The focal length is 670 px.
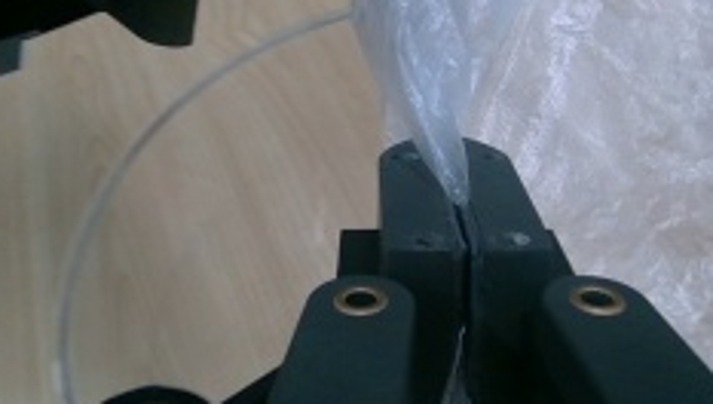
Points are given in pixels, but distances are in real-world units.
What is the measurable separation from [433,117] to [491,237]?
3.5cm

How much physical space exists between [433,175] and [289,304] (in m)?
0.24

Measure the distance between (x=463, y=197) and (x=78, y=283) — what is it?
1.052 ft

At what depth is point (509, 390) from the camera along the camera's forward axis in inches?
3.23

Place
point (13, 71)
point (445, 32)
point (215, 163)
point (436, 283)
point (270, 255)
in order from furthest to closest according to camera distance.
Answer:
1. point (13, 71)
2. point (215, 163)
3. point (270, 255)
4. point (445, 32)
5. point (436, 283)

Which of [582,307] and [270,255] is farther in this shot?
[270,255]

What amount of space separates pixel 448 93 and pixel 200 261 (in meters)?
0.27

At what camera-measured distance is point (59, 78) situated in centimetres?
48.5

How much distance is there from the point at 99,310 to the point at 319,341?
0.32 metres

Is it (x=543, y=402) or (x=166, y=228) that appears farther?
(x=166, y=228)

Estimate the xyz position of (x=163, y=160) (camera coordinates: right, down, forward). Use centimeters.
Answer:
(-11.7, -2.6, 41.1)

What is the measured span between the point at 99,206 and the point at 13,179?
0.242 feet

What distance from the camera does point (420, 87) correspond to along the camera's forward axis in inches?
4.62

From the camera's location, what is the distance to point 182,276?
0.35 meters

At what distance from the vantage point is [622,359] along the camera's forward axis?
0.203 ft

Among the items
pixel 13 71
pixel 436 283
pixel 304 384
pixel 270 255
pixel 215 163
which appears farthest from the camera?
pixel 13 71

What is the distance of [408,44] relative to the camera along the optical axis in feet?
0.42

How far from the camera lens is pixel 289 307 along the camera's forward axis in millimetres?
330

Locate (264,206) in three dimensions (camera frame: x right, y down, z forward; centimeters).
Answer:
(-5.0, 0.2, 37.2)

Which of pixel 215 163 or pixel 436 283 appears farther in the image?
pixel 215 163

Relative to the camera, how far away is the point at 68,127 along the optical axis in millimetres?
447

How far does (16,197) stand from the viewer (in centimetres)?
41.6

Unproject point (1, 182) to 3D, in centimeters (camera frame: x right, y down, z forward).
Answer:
(-22.4, -1.3, 42.8)
